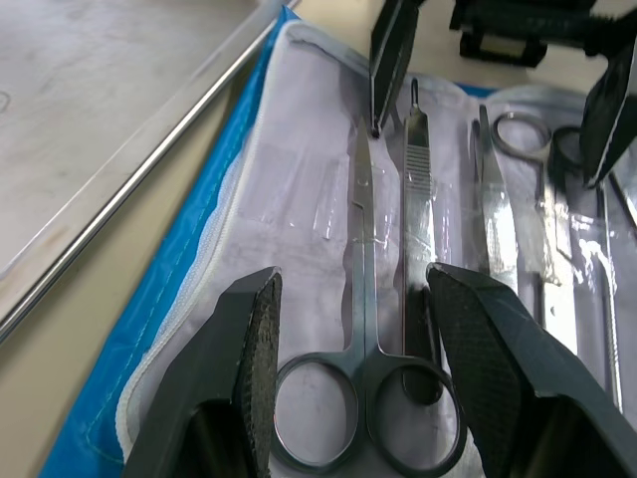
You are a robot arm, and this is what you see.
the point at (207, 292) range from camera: 10.4 cm
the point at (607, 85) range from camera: 13.9 cm
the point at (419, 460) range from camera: 8.8 cm
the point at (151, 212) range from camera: 12.8 cm
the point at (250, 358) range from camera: 6.4 cm
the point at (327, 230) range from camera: 12.2 cm
